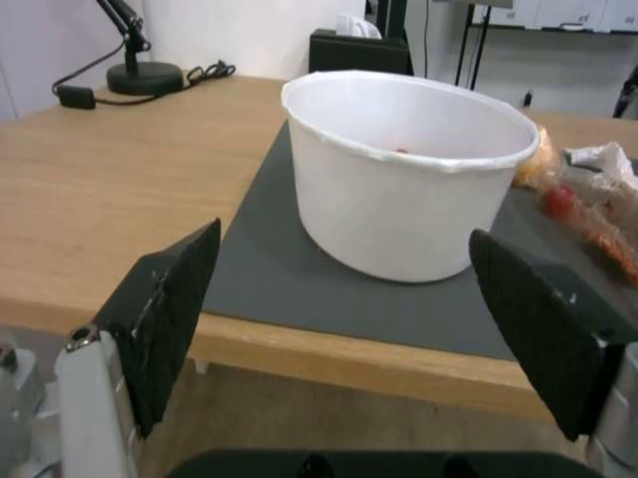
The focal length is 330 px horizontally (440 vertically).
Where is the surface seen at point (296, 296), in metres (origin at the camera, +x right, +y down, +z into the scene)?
(-0.017, 0.035, 0.263)

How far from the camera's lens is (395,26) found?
2.813ft

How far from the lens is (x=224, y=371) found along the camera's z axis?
1.174 m

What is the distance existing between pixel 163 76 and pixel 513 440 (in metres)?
1.266

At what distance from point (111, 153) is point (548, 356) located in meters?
0.501

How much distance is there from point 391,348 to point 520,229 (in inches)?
8.38

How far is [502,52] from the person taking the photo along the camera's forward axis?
8.481 feet

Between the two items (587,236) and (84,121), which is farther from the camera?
(84,121)

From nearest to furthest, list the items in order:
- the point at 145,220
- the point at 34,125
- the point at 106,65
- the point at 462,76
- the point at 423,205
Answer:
the point at 423,205 < the point at 145,220 < the point at 34,125 < the point at 106,65 < the point at 462,76

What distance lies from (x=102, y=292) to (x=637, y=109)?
242.8cm

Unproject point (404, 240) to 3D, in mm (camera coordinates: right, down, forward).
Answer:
(68, 0, 254)

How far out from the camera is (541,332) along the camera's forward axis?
0.087m

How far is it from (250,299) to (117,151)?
0.314m

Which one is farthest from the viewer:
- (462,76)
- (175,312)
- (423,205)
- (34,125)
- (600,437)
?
(462,76)

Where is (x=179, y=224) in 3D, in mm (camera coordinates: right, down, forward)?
(-139, -11, 324)

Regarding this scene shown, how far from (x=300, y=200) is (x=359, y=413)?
2.998 ft

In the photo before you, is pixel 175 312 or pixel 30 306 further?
pixel 30 306

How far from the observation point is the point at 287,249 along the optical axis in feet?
0.999

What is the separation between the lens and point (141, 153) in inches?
17.24

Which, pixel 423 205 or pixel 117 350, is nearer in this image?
pixel 117 350

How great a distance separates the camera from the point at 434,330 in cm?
24.8

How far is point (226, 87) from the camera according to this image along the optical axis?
28.11 inches

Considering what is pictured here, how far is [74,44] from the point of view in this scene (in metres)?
0.795
